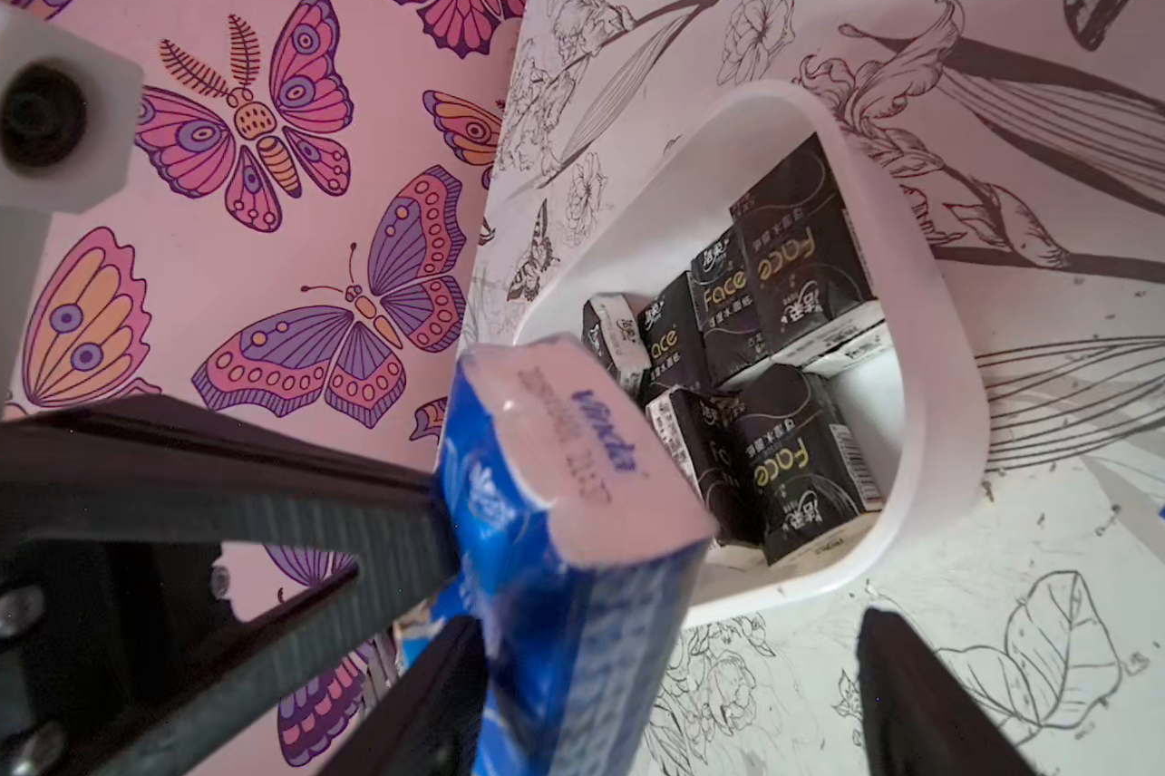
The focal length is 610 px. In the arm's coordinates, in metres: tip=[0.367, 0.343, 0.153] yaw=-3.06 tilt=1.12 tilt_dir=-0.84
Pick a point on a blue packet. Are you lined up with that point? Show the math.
Blue packet: at (570, 523)
Spot straight below the gripper: (675, 650)
Error right in the image ~ 0.012 m, ignoring height (the point only appears left of the landing spot because of the viewpoint)
Error up in the image ~ 0.017 m
Image right, in the arm's axes = (cos(yaw), sin(yaw)) = (cos(-3.06), sin(-3.06)) = (-0.997, -0.082)
Image up, in the arm's axes = (-sin(yaw), cos(yaw)) = (0.082, -0.997)
Move = error right * image right + error up * image up = 0.012 * (-0.997, -0.082) + 0.017 * (0.082, -0.997) = (-0.011, -0.018) m
New position = tip + move = (0.367, 0.343) + (-0.011, -0.018) = (0.356, 0.325) m
Length of the move = sqrt((-0.011)**2 + (-0.018)**2) = 0.021 m
Lined up (within 0.02 m)? 0.021 >= 0.02, so no
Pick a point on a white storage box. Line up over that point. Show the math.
White storage box: at (946, 373)
Spot straight below the gripper: (675, 650)
Error right in the image ~ -0.001 m
Error up in the image ~ 0.055 m
Image right, in the arm's axes = (cos(yaw), sin(yaw)) = (cos(-3.06), sin(-3.06)) = (-0.997, -0.082)
Image up, in the arm's axes = (-sin(yaw), cos(yaw)) = (0.082, -0.997)
Move = error right * image right + error up * image up = -0.001 * (-0.997, -0.082) + 0.055 * (0.082, -0.997) = (0.006, -0.055) m
New position = tip + move = (0.367, 0.343) + (0.006, -0.055) = (0.373, 0.288) m
Length of the move = sqrt(0.006**2 + (-0.055)**2) = 0.055 m
Lined up already (within 0.02 m)? 0.055 >= 0.02, so no
